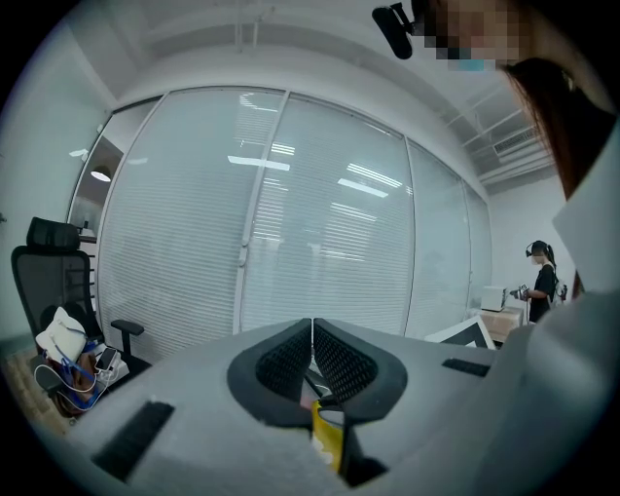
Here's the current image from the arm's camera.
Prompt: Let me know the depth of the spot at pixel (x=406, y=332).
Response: 86.5 cm.

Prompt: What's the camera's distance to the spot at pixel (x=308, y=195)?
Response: 77.6 cm.

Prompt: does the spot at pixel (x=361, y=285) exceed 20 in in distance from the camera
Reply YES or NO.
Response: YES.

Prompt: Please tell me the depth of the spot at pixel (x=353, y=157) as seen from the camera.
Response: 86.5 cm.

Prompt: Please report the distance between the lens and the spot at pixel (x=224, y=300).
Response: 64.1 cm.

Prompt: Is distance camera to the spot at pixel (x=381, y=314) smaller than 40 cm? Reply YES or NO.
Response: NO.

